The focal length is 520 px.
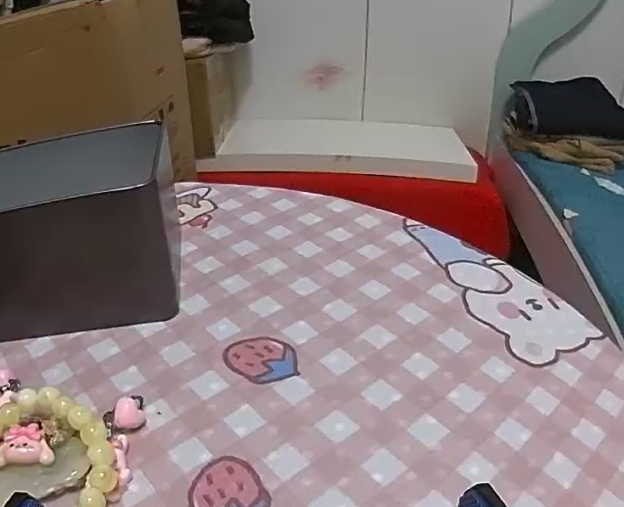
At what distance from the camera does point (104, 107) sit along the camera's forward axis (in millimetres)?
785

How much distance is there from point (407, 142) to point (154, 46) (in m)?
0.730

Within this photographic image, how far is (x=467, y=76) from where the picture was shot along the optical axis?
1437 mm

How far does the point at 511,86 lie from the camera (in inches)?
52.96

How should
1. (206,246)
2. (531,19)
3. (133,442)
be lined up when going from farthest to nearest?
(531,19), (206,246), (133,442)

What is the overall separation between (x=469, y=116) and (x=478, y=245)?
43.2 centimetres

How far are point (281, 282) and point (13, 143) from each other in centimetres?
78.5

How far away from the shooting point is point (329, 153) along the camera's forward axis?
128.8 centimetres

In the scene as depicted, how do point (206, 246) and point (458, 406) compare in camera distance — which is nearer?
point (458, 406)

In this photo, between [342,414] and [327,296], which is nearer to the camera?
[342,414]

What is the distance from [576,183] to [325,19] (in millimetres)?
784

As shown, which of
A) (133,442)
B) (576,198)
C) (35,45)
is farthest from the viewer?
(576,198)

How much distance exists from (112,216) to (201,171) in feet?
3.655

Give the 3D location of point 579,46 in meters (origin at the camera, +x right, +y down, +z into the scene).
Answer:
(0.791, -0.641, 1.325)

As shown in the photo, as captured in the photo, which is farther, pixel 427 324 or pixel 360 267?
pixel 360 267

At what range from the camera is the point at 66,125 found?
31.59 inches

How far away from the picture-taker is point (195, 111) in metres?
1.204

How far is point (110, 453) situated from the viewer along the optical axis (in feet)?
0.514

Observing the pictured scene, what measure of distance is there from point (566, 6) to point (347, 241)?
1.403 meters

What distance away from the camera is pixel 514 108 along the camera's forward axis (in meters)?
1.335

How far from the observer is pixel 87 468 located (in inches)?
6.17

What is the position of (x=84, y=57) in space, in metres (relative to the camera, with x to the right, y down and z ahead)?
(-0.341, -0.324, 0.735)

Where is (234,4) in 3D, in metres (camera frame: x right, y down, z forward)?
(-0.169, -0.627, 1.196)
